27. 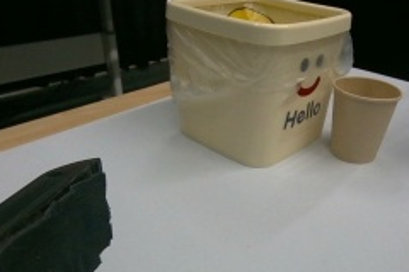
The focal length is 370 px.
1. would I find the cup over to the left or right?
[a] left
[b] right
b
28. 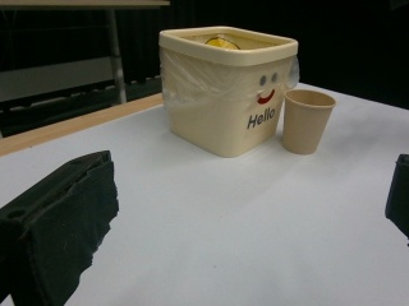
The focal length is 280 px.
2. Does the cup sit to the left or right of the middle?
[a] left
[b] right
b
